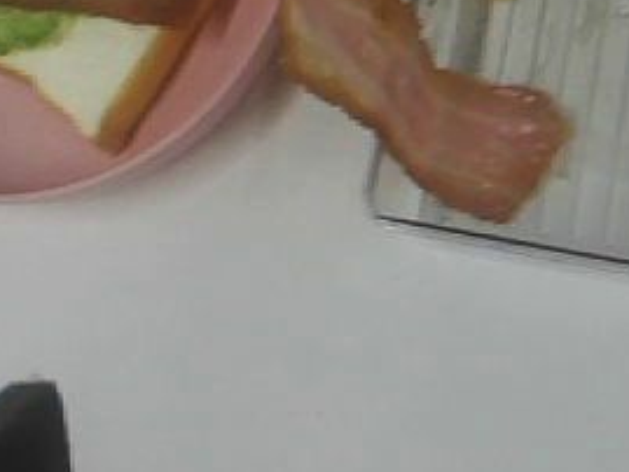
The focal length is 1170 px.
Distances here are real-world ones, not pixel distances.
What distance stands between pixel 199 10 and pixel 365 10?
103mm

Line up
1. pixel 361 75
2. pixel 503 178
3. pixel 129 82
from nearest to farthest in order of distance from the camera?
pixel 361 75 < pixel 503 178 < pixel 129 82

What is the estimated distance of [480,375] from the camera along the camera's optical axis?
1.263 ft

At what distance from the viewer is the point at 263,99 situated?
42.9 centimetres

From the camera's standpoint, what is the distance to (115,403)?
0.417 metres

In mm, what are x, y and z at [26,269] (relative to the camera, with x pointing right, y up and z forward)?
(-104, -12, 437)

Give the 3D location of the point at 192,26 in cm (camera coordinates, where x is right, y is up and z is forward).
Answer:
(-4.5, 7.7, 42.8)

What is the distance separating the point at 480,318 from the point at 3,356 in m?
0.172

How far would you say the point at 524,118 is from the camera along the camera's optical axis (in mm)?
386

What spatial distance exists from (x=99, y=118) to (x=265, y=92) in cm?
6.0

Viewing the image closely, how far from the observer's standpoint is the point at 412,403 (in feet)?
1.277

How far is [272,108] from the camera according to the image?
0.428 metres

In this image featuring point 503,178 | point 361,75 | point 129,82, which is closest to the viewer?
point 361,75

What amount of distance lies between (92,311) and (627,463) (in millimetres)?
192

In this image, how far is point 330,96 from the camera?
1.100ft

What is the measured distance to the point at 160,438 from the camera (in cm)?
41.0

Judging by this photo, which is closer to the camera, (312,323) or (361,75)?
(361,75)

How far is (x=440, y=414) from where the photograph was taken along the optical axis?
386 millimetres

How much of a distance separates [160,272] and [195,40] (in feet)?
0.284

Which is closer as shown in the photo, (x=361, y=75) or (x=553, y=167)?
(x=361, y=75)

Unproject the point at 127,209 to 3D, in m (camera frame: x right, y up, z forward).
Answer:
(-0.068, 0.010, 0.432)

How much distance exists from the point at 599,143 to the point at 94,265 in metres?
0.185
